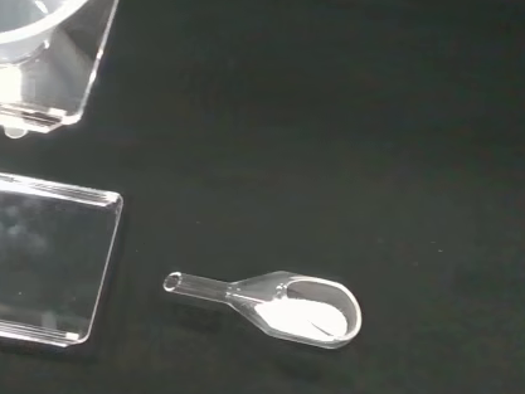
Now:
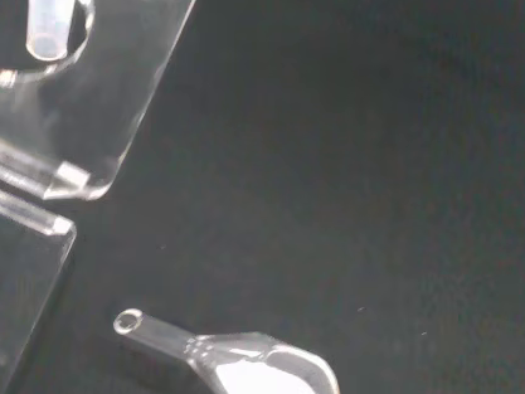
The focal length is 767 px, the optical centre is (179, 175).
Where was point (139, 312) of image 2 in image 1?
[180, 273]
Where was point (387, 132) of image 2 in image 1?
[383, 91]
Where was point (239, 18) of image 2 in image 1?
[237, 27]
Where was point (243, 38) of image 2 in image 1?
[242, 42]
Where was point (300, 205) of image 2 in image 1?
[310, 168]
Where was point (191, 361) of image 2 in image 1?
[231, 303]
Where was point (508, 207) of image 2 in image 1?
[509, 130]
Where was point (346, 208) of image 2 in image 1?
[353, 161]
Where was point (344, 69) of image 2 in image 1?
[337, 47]
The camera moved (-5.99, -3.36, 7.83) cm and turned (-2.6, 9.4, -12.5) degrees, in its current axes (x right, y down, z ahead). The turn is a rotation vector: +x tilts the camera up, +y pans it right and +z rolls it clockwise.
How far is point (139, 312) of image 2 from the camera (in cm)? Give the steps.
Same point in image 1: (180, 273)
Lens distortion: small
Corrected for the turn = (180, 273) rotated by (2.6, -9.4, 12.5) degrees = (37, 223)
Parallax in x = 37 - 139 = -102 px
Pixels from centre = 37 - 179 = -142 px
Depth = (focal length * move right - pixels from centre * move ahead) / parallax = (767 * (-5.99) - (-142) * 7.83) / (-102) = (-4594.33 - (-1111.86)) / (-102) = -3482.47 / (-102) = 34.1 cm
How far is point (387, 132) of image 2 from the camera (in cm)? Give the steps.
Same point in image 1: (383, 91)
Lens distortion: small
Corrected for the turn = (383, 91) rotated by (2.6, -9.4, 12.5) degrees = (271, 91)
Parallax in x = 271 - 387 = -116 px
Pixels from centre = 271 - 179 = 92 px
Depth = (focal length * move right - pixels from centre * move ahead) / parallax = (767 * (-5.99) - 92 * 7.83) / (-116) = (-4594.33 - 720.36) / (-116) = -5314.69 / (-116) = 45.8 cm
